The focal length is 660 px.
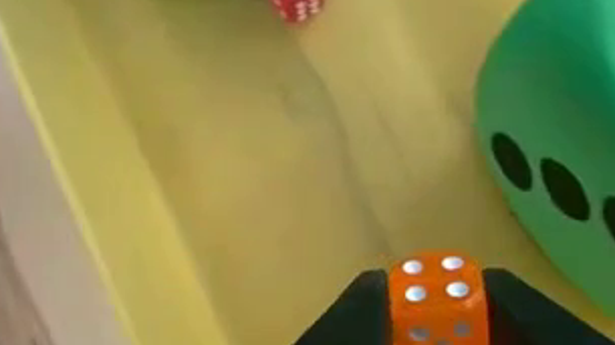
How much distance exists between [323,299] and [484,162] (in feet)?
0.209

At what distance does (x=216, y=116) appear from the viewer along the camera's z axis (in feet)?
0.675

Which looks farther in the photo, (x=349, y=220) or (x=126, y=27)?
(x=126, y=27)

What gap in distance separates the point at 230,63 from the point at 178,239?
0.057 metres

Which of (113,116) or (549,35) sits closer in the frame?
(549,35)

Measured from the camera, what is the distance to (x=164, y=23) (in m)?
0.217

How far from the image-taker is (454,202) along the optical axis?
0.193 meters

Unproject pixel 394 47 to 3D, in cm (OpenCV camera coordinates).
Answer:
(2.8, -4.0, 21.1)

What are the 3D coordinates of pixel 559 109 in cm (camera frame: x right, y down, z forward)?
(5.3, -1.3, 13.4)

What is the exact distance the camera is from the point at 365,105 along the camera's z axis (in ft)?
0.671

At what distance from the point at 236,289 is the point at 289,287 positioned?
0.015 metres

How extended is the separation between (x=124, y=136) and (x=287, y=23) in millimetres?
61

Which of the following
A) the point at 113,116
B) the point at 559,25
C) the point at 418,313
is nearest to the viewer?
the point at 418,313

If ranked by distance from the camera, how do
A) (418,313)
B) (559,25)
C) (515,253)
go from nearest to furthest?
(418,313) < (559,25) < (515,253)

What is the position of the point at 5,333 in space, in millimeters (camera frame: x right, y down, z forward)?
(-82, 44, 188)

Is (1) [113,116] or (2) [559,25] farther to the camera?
(1) [113,116]

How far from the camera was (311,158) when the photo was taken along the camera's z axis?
0.200 m

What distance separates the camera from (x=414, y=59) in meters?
0.209

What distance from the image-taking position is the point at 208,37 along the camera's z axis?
0.215m

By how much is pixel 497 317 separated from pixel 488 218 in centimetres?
10.4

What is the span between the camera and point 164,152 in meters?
0.203

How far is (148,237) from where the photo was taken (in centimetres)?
19.5

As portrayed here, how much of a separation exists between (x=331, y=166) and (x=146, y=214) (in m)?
0.055
